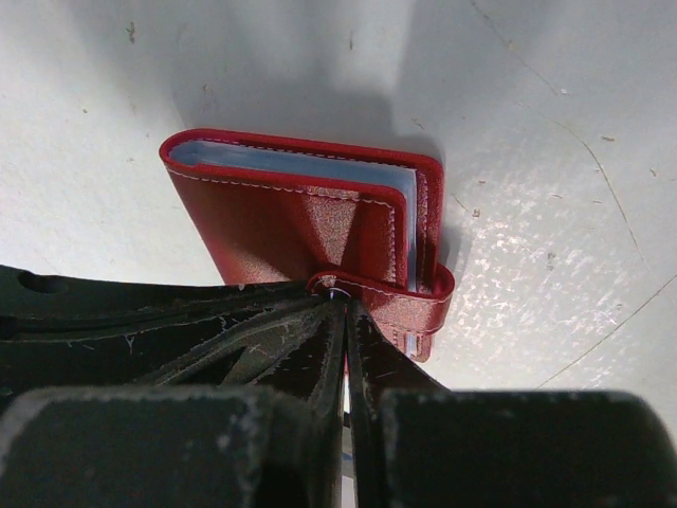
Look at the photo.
**Determine whether the wallet is within 7 cm of the end-effector fingertips. True or false?**
true

